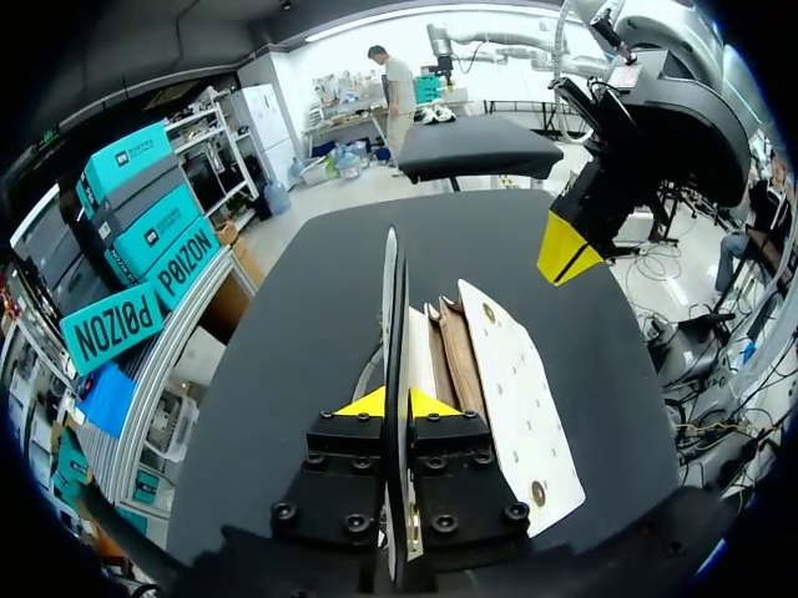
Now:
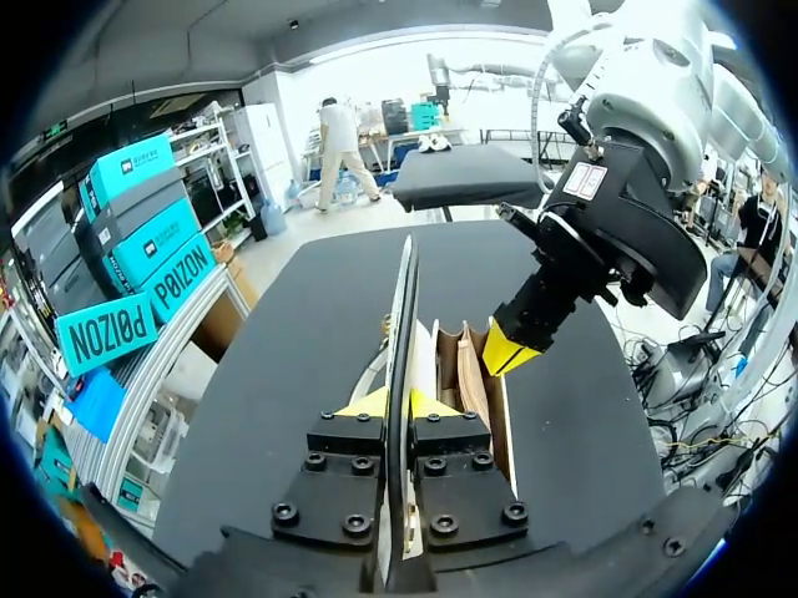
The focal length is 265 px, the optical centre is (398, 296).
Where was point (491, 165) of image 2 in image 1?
[498, 134]
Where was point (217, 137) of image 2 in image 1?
[215, 121]
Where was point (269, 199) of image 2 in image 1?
[272, 179]
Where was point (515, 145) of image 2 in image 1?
[520, 115]
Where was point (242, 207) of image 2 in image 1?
[245, 188]
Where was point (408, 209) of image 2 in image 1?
[414, 181]
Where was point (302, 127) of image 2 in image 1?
[301, 105]
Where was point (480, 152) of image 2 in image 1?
[486, 122]
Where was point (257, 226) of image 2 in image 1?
[261, 205]
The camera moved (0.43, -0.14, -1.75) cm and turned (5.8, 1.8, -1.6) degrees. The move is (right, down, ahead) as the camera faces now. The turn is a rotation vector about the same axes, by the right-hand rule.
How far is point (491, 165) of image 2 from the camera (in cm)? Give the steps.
Same point in image 1: (498, 134)
Lens distortion: too large to triangulate
Depth by eye ≈ 119.2 cm
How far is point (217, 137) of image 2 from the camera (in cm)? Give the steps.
Same point in image 1: (215, 121)
Lens distortion: too large to triangulate
Depth by eye ≈ 241.2 cm
